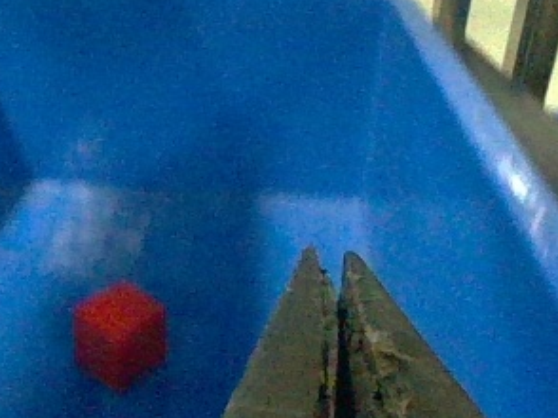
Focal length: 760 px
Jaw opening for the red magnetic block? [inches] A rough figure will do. 2 inches
